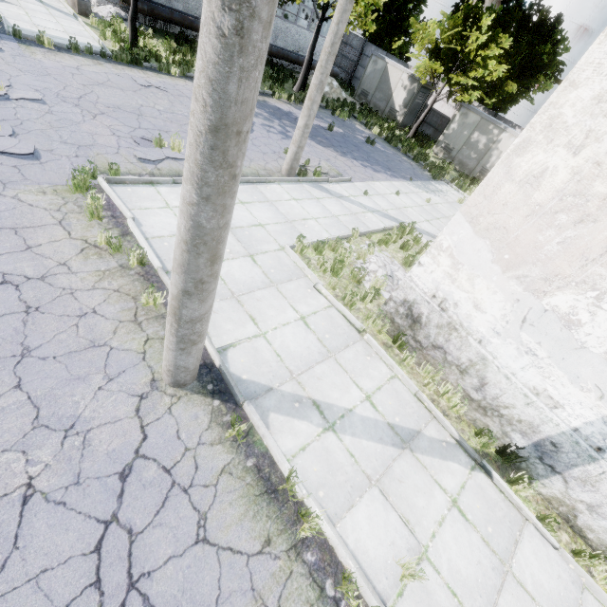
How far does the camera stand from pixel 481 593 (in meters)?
4.05

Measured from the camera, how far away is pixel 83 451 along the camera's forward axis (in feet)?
11.6

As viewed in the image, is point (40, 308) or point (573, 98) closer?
point (573, 98)

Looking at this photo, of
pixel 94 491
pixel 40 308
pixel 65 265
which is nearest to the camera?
pixel 94 491

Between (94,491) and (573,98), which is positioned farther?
(573,98)

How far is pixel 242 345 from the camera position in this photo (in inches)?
209

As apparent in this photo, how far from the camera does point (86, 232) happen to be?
5.75m

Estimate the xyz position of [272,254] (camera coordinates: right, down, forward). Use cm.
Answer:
(-75, -119, 738)

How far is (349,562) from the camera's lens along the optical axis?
364cm

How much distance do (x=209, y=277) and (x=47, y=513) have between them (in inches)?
115

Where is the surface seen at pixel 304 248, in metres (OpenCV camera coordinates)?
(0.04, -1.39, 7.58)

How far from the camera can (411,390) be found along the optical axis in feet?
19.7

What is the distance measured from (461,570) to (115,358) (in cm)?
565

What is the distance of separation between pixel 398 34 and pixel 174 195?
114 ft

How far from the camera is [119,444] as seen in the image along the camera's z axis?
3713 mm

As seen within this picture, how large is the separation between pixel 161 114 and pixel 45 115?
3545 millimetres

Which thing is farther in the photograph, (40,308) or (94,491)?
(40,308)

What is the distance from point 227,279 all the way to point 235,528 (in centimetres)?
421

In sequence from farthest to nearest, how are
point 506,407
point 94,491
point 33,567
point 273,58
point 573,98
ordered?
1. point 273,58
2. point 506,407
3. point 573,98
4. point 94,491
5. point 33,567

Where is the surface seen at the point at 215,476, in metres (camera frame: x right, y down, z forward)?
(-1.11, 2.20, 3.85)

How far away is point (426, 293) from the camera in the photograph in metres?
5.98

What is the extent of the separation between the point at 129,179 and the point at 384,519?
27.6ft

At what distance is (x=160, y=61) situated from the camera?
13.9 m
